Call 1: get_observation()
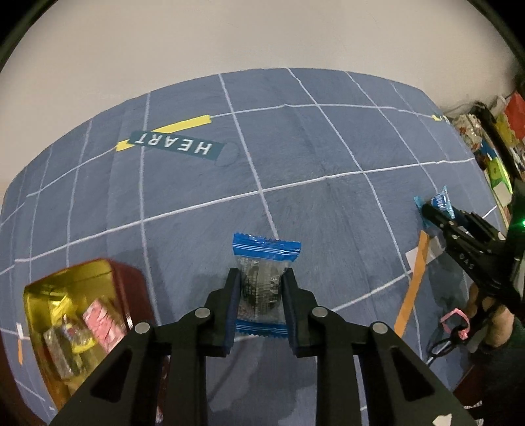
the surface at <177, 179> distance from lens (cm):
19.8
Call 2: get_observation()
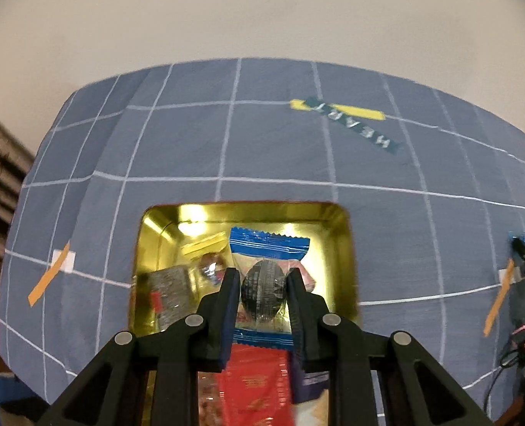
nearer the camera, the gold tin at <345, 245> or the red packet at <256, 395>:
red packet
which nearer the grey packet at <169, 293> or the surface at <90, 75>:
grey packet at <169, 293>
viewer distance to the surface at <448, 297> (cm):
19.4
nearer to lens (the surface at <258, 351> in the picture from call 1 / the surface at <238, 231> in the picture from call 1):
surface at <258, 351> in the picture from call 1
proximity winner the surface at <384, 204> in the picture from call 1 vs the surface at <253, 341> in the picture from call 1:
surface at <253, 341> in the picture from call 1
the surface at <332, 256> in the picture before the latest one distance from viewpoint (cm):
17.7
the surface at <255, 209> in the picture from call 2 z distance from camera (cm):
20.1
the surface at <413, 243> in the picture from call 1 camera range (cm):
18.6
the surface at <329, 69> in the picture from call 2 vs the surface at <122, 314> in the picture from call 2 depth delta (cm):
13.5
